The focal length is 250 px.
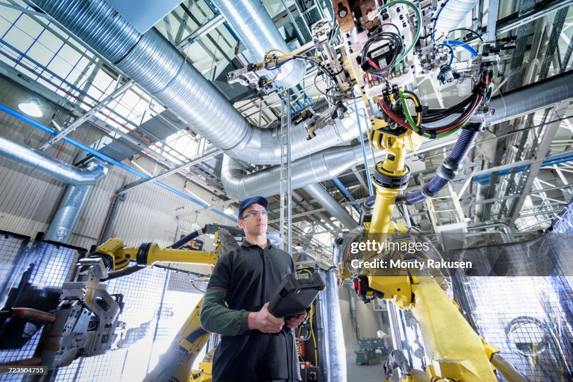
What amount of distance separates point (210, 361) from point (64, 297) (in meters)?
2.47

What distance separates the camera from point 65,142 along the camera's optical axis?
6.84 metres

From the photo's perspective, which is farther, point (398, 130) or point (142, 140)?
point (142, 140)

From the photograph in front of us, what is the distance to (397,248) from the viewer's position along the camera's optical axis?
2959 mm

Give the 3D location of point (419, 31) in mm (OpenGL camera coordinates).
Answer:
(954, 1139, -1759)

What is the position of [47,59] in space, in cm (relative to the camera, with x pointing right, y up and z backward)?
(-554, 305, -571)

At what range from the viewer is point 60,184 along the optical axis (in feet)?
21.5

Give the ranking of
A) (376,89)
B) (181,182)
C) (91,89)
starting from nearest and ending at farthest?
1. (376,89)
2. (91,89)
3. (181,182)

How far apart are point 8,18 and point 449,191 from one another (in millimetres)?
11375

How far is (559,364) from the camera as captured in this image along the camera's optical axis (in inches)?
126

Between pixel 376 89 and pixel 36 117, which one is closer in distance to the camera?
pixel 376 89

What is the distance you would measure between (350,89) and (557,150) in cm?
1026

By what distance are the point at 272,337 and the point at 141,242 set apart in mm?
7851

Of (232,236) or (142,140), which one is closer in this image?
(232,236)

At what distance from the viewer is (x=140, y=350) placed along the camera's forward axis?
15.7 feet

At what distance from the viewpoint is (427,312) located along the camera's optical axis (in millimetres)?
2285

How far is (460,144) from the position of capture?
221 centimetres

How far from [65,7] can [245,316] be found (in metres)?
3.82

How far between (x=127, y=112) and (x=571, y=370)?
31.5ft

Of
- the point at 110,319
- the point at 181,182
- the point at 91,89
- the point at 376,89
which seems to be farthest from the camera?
the point at 181,182

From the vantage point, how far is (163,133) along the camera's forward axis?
546cm

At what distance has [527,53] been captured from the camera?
4863 millimetres

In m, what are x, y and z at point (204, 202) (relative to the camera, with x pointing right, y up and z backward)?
(-3.00, -0.41, -9.02)
